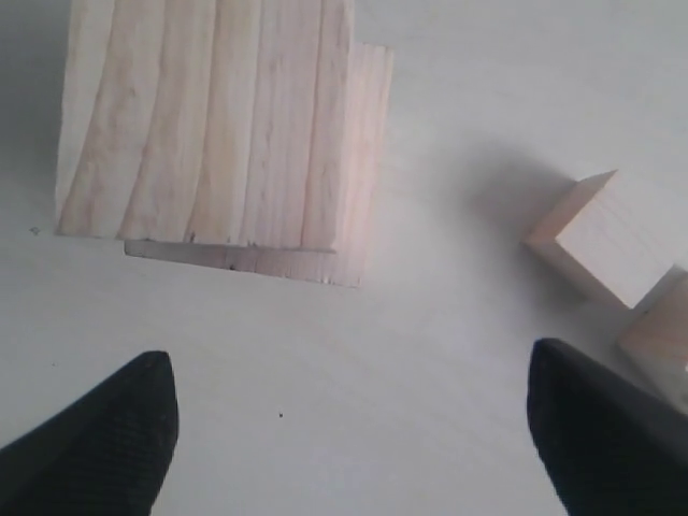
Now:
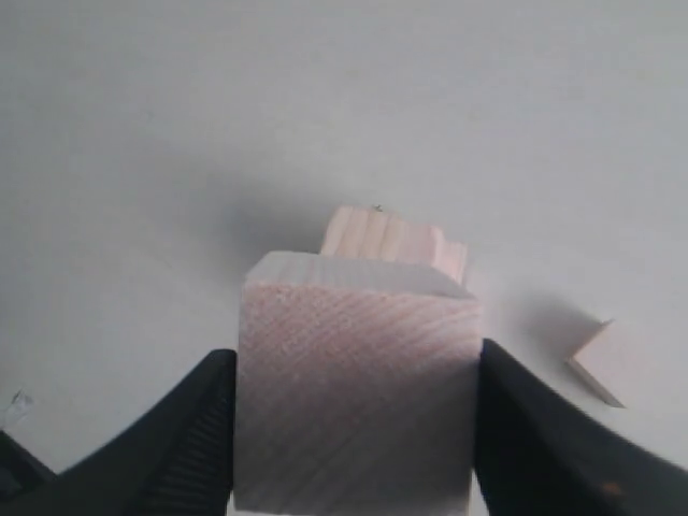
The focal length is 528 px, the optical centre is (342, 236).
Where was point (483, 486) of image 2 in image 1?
on the gripper
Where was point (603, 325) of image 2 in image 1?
[586, 181]
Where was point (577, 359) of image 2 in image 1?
[561, 243]
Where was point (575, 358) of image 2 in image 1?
[557, 241]
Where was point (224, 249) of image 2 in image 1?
out of view
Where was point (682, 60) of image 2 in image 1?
out of view
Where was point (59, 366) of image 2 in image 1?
out of view
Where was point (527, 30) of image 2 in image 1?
out of view
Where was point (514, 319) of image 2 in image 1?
[451, 186]
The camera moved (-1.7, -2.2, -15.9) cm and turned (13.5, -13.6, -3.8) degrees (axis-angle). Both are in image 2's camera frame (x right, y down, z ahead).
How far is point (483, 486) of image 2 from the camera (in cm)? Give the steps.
Same point in image 1: it moves with the camera, so can't triangulate
Estimated depth: about 6.6 cm
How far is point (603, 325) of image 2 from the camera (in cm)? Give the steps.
Same point in image 1: (586, 181)
Lens distortion: small
Corrected for the turn = (586, 181) rotated by (-13.5, 13.6, 3.8) degrees = (763, 332)
Shift in x = 763 - 603 = 160 px
Pixels from centre = 763 - 342 = 421 px
Depth = (focal length * move right - pixels from centre * move ahead) / shift = (528 * (-1.7) - 421 * (-15.9)) / 160 = (-897.6 - (-6693.9)) / 160 = 5796.3 / 160 = 36.2 cm
